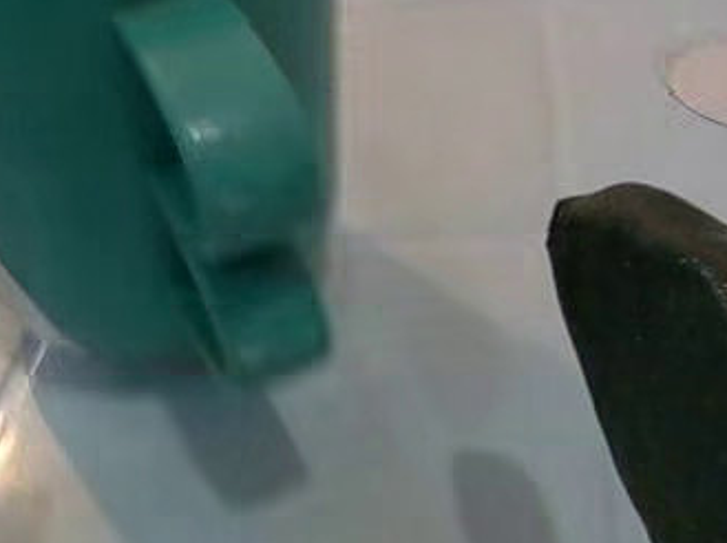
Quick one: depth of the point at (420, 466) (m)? 0.159
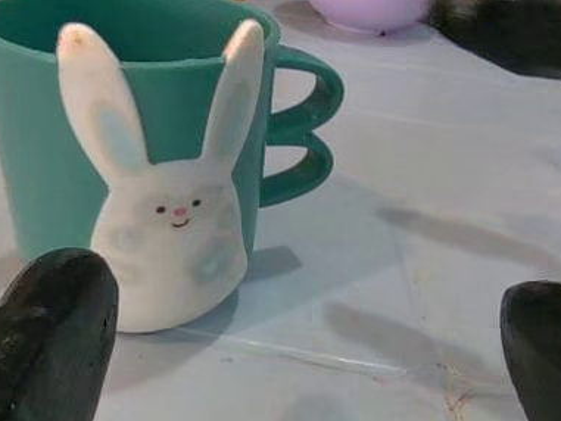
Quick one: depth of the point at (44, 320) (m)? 0.072
